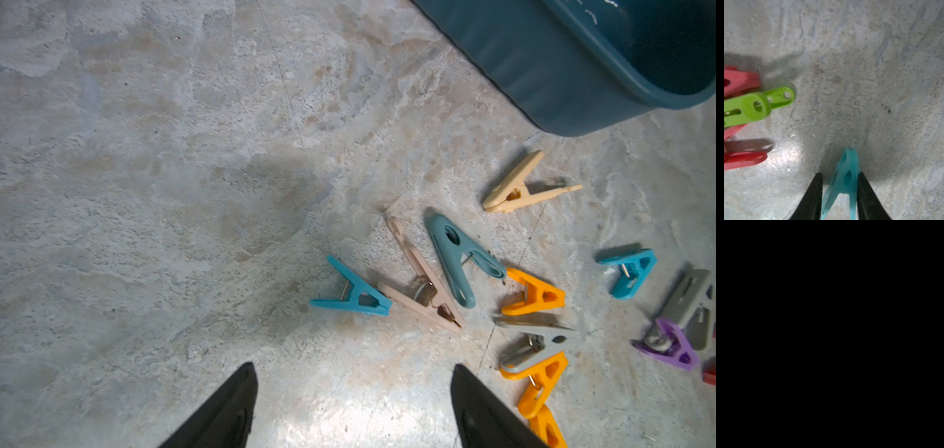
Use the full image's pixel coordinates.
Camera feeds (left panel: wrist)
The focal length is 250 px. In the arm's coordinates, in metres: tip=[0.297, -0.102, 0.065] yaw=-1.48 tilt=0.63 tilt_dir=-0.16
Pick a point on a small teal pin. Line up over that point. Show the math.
Small teal pin: at (353, 296)
Where the gripper would land: (336, 330)
Error right in the picture ≈ 0.009 m
Error up in the picture ≈ 0.019 m
Picture right, in the arm's axes = (cos(yaw), sin(yaw)) = (cos(-1.48), sin(-1.48)) = (0.091, -0.996)
Picture up, in the arm's axes = (-sin(yaw), cos(yaw)) = (0.996, 0.091)
Move = error right × picture right + error up × picture up = 0.009 × (0.091, -0.996) + 0.019 × (0.996, 0.091) = (0.020, -0.007) m
Target = tip + move = (0.297, -0.102) + (0.020, -0.007) = (0.317, -0.109) m
Distance to move = √(0.020² + (-0.007)²) = 0.021 m
Already lined up (within 0.02 m)? 0.021 ≥ 0.02, so no
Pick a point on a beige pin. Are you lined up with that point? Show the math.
Beige pin: at (425, 288)
Where the gripper would land: (336, 330)
Error right in the picture ≈ 0.057 m
Error up in the picture ≈ 0.022 m
Picture right, in the arm's axes = (cos(yaw), sin(yaw)) = (cos(-1.48), sin(-1.48)) = (0.091, -0.996)
Picture up, in the arm's axes = (-sin(yaw), cos(yaw)) = (0.996, 0.091)
Move = error right × picture right + error up × picture up = 0.057 × (0.091, -0.996) + 0.022 × (0.996, 0.091) = (0.027, -0.055) m
Target = tip + move = (0.297, -0.102) + (0.027, -0.055) = (0.324, -0.157) m
Distance to move = √(0.027² + (-0.055)²) = 0.061 m
Lined up (within 0.02 m)? 0.061 ≥ 0.02, so no
